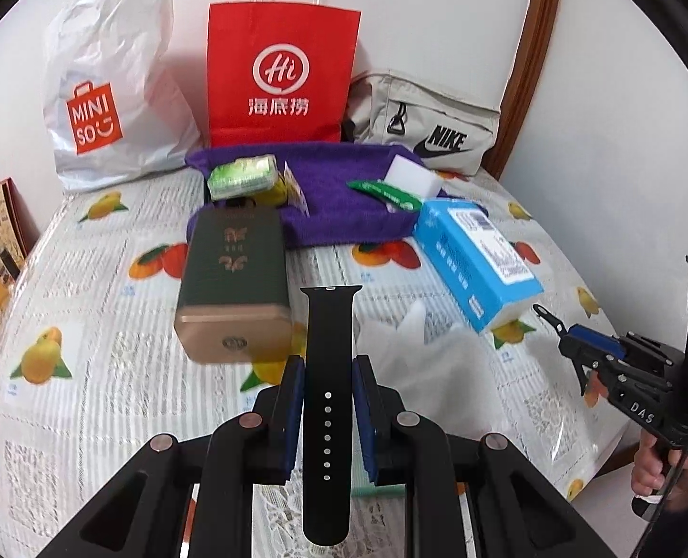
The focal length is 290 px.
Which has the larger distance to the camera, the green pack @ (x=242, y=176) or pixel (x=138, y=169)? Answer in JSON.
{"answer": "pixel (x=138, y=169)"}
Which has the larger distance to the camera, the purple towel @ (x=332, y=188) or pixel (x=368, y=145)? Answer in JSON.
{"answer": "pixel (x=368, y=145)"}
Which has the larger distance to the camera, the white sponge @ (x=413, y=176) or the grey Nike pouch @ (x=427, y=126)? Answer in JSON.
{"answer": "grey Nike pouch"}
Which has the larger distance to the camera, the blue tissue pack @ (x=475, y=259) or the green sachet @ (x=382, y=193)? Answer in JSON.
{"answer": "green sachet"}
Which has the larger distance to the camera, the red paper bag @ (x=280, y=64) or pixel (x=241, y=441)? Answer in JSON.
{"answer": "red paper bag @ (x=280, y=64)"}
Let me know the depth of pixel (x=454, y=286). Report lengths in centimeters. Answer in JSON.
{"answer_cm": 30.7}
